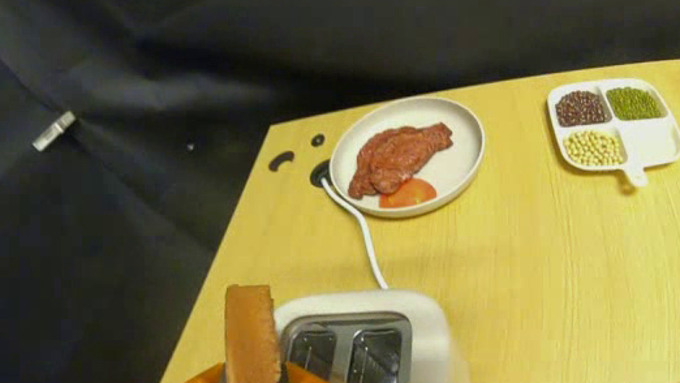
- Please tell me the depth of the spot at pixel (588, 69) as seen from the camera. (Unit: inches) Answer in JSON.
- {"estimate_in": 20.6}
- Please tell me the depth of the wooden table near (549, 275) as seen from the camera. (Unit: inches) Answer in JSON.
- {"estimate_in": 14.4}
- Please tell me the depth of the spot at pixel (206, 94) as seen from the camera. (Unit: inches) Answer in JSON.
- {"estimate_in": 28.6}
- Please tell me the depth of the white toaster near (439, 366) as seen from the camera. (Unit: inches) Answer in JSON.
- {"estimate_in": 7.9}
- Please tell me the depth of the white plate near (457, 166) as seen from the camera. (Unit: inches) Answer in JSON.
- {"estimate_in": 19.8}
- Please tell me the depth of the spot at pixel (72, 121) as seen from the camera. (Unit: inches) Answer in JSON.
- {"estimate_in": 27.9}
